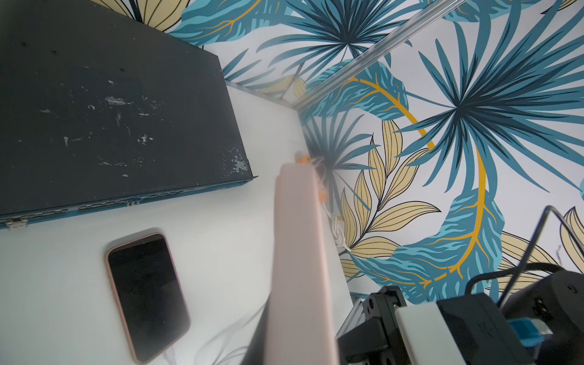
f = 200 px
Q1. Next: overall length of the phone. [inches]
A1. around 5.8 in

